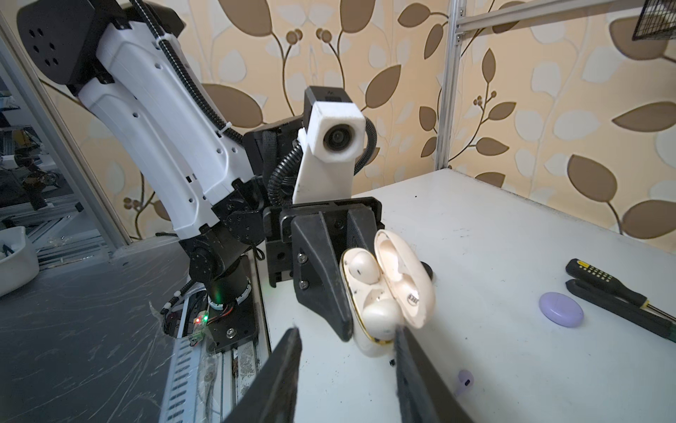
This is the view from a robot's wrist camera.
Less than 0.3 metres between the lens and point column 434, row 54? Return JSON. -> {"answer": false}
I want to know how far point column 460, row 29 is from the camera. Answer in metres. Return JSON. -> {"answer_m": 0.728}
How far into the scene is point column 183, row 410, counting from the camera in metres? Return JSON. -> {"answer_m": 0.284}
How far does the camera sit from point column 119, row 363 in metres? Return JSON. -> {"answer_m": 0.340}
